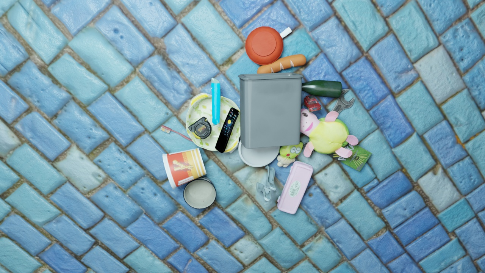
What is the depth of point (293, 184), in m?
1.25
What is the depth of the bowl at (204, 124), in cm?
116.5
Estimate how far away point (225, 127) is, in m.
1.12
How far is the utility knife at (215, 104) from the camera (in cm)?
110.8
